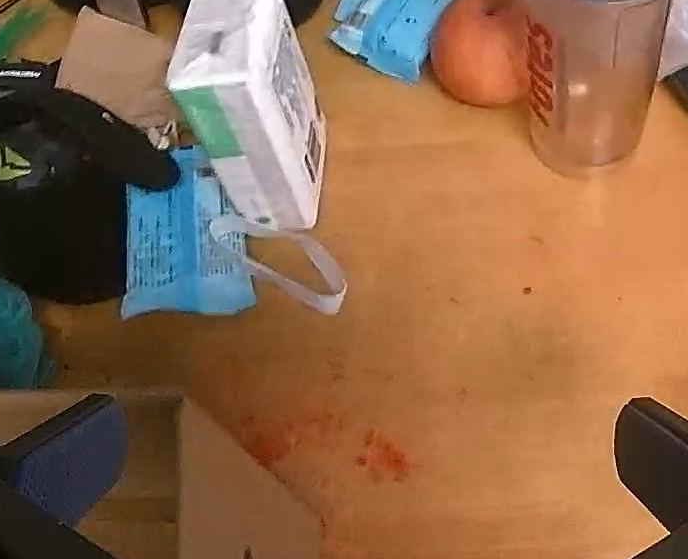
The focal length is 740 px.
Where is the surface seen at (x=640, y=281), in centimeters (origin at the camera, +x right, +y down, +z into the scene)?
(16.5, 0.3, 39.7)

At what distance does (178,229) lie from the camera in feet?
1.47

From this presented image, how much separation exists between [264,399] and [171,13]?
1.182 ft

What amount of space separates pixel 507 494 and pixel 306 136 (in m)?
0.23

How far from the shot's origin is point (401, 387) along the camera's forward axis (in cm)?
39.5

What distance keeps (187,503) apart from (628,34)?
28.6 cm

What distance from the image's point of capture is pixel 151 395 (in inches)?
9.19

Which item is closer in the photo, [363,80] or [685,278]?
[685,278]

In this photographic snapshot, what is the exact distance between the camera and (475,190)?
1.473 feet

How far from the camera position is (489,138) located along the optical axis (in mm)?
466

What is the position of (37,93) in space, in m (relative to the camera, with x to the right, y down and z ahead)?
(-0.176, -0.103, 0.395)

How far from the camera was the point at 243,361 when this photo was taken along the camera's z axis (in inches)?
16.57

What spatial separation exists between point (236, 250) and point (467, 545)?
214 millimetres

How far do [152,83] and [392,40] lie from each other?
0.578 ft

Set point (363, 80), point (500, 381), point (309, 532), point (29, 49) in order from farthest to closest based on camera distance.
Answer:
point (29, 49) → point (363, 80) → point (500, 381) → point (309, 532)

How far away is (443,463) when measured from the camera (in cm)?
37.0

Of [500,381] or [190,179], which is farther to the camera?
[190,179]

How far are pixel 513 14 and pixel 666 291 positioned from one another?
191 millimetres

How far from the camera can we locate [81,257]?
463mm

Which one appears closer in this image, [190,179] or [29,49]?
[190,179]

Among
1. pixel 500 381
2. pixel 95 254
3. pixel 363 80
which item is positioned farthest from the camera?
pixel 363 80

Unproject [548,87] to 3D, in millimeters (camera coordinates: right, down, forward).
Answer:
(110, -102, 384)

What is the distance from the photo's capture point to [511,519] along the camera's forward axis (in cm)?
34.9
